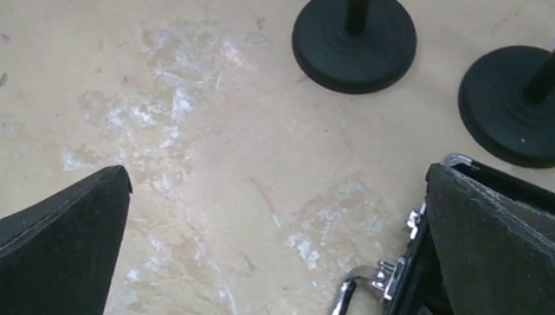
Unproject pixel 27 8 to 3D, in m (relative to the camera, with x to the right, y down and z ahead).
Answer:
(-0.244, -0.145, 0.489)

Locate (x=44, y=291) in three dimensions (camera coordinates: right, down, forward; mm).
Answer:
(-44, 25, 99)

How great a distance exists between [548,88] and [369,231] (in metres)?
0.174

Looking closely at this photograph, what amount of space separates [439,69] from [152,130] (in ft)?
0.829

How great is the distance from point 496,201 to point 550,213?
0.923 ft

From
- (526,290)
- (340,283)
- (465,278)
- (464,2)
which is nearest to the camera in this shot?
(526,290)

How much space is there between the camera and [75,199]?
0.373ft

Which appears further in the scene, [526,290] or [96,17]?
[96,17]

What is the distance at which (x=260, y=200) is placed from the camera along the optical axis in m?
0.402

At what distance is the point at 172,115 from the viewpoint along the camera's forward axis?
0.435 meters

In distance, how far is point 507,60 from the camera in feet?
1.402

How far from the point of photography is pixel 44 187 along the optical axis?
414mm

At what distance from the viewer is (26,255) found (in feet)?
0.301

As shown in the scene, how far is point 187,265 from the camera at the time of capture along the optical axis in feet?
1.263

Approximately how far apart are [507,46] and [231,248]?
11.30 inches

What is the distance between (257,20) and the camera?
47.2 cm

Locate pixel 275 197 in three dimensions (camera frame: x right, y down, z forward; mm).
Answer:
(-2, 30, 403)

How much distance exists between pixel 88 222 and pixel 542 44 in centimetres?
44.8

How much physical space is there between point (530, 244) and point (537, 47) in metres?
0.421

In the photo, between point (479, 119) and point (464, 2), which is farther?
point (464, 2)

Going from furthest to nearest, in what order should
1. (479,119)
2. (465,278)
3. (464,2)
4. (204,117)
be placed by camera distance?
(464,2), (204,117), (479,119), (465,278)

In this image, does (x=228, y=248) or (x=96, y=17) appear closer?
(x=228, y=248)

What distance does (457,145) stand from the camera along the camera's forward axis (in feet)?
1.356
